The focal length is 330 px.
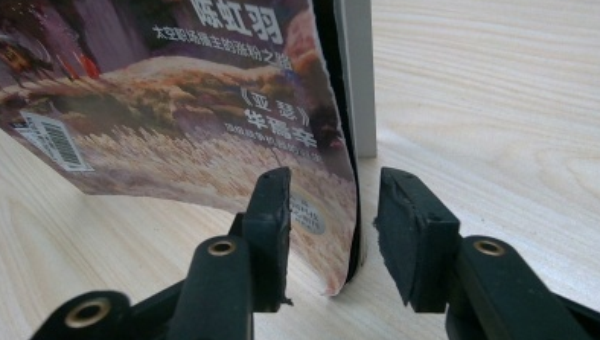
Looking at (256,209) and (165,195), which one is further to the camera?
(165,195)

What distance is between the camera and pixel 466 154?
17.5 centimetres

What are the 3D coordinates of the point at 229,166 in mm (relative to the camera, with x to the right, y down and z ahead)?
(-31, -1, 146)

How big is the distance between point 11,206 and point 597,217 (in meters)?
0.333

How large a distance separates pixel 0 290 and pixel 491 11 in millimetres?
367

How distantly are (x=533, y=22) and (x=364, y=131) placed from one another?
0.556ft

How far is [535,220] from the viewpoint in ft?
0.480

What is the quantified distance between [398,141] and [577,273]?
0.100 m

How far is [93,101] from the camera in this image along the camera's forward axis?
14.6cm

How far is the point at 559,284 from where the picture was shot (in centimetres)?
12.9

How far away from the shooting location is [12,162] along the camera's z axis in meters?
0.253

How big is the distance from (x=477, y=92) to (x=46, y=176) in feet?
0.967

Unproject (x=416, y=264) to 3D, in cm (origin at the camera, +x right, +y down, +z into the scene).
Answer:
(2.7, 2.2, 7.5)

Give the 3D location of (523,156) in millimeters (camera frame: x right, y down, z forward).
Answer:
(115, -7, 167)

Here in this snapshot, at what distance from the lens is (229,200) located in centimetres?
17.2

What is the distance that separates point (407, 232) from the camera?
0.262 ft

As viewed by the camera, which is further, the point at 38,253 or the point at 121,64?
the point at 38,253

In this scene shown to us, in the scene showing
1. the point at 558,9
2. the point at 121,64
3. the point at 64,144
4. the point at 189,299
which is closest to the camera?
the point at 189,299

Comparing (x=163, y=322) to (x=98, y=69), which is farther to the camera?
(x=98, y=69)

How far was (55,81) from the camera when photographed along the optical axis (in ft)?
0.469

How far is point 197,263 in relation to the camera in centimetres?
6.3

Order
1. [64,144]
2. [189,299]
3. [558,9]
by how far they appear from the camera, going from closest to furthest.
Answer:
[189,299] < [64,144] < [558,9]

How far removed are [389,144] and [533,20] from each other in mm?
153
